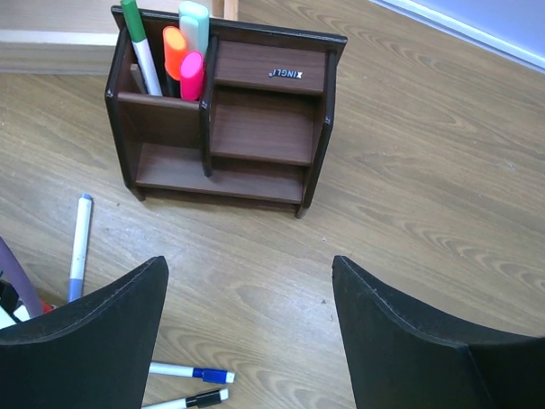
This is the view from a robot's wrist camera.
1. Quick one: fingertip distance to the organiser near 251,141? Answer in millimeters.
200
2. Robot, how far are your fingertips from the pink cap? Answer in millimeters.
189
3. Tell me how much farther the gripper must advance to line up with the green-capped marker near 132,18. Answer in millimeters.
224
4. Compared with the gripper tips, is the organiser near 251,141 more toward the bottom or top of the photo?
Top
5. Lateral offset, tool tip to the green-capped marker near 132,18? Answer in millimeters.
left: 97
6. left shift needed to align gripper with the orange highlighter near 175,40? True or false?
True
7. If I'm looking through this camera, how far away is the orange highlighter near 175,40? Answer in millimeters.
273
